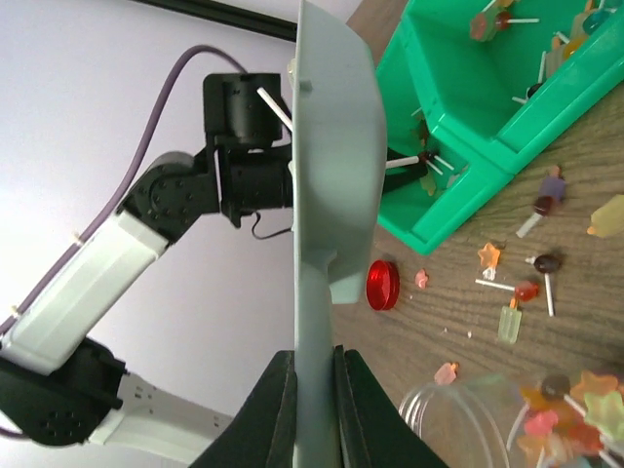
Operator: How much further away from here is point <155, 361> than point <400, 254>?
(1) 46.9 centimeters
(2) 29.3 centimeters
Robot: 2
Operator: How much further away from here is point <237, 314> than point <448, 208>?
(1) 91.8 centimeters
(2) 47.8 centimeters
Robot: 2
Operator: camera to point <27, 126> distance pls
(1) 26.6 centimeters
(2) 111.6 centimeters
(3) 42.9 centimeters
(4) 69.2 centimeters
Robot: 4
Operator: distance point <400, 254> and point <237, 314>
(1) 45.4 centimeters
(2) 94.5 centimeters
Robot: 1
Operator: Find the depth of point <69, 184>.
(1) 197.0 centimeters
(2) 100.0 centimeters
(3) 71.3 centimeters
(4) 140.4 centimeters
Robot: 3
